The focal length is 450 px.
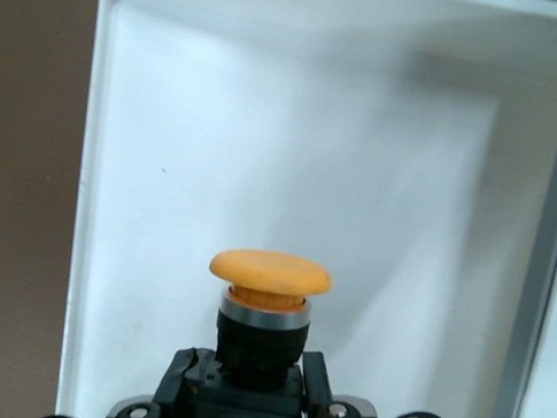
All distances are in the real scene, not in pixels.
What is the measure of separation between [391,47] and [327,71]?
29mm

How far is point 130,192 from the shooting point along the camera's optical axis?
0.196 meters

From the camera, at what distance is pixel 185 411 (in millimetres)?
133

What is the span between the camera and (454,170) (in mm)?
207

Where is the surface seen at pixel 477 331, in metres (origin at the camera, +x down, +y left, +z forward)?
(0.059, -0.097, 0.215)

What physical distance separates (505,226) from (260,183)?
11.6 centimetres

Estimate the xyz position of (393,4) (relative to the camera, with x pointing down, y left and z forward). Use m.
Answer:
(-0.067, -0.038, 0.145)

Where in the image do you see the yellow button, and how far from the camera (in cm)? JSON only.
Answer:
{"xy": [270, 275], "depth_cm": 14.1}

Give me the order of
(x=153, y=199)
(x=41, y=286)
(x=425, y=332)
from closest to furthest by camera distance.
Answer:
(x=153, y=199), (x=425, y=332), (x=41, y=286)

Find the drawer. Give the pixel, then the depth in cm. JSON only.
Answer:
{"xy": [333, 154], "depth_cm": 20.3}

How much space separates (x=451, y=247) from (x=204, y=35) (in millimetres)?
150

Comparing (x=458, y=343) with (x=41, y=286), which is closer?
(x=458, y=343)

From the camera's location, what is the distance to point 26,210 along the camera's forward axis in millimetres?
407

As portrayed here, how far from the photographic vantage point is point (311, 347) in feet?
0.731

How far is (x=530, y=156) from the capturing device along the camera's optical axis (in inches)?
7.89

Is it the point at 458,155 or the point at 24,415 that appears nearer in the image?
the point at 458,155

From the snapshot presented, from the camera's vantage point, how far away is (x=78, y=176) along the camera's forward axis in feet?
1.325

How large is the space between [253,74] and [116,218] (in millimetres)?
88

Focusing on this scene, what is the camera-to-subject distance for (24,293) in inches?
16.41
